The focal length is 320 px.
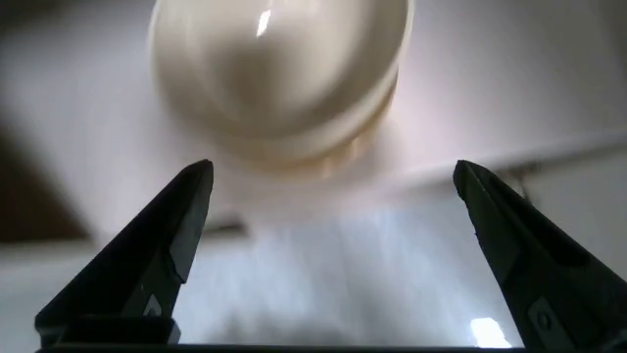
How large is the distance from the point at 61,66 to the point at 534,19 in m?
0.38

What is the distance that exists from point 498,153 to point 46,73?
14.92 inches

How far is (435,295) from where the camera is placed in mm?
551

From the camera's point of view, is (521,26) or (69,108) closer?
(521,26)

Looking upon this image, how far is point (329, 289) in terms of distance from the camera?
1.966 ft

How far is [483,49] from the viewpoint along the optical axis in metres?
0.21

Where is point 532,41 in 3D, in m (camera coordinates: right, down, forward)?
(0.144, -0.087, 0.207)

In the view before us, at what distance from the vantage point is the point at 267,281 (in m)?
0.63

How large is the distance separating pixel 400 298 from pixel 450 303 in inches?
3.26

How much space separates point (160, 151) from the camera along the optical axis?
0.884ft

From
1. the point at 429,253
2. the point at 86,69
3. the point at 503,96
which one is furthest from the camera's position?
the point at 429,253

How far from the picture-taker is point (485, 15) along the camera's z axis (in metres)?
0.22

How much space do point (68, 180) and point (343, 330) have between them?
497 millimetres

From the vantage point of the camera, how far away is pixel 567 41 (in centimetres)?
20.0

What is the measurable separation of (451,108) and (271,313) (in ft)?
1.79

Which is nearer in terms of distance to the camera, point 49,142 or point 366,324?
point 49,142

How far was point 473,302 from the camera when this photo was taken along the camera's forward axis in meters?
0.54

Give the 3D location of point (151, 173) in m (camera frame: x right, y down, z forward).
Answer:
(-0.135, -0.002, 0.268)

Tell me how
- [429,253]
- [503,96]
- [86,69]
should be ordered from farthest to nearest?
[429,253] > [86,69] > [503,96]

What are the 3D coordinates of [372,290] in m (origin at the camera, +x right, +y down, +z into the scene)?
(0.110, 0.210, 0.579)

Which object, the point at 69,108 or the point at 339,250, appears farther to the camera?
the point at 339,250

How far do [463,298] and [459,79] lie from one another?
451 millimetres

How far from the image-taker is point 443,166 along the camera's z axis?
8.42 inches
